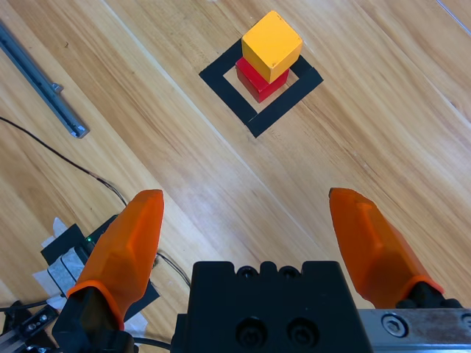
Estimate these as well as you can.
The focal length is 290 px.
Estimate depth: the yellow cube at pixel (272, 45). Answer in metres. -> Looks like 0.255 metres.
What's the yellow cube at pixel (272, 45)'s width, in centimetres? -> Approximately 4.7 centimetres.
